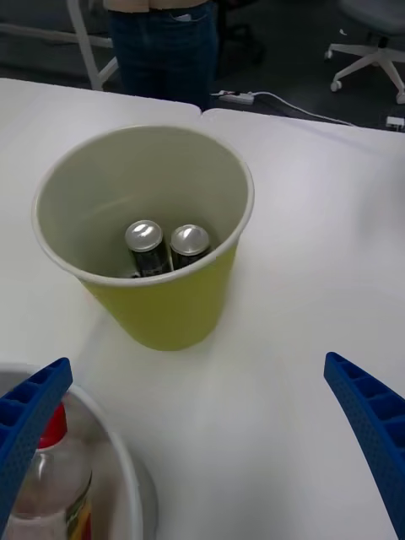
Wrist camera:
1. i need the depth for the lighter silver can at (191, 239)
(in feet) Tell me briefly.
I'd say 1.2 feet.
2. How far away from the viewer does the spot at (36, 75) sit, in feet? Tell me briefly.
I'd say 7.5 feet.
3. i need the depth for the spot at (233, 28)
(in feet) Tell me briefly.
About 7.9 feet.
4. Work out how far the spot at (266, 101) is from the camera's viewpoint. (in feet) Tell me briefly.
That's 6.9 feet.
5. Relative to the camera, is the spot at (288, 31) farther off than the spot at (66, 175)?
Yep.
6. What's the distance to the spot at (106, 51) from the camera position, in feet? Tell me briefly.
Maybe 8.0 feet.
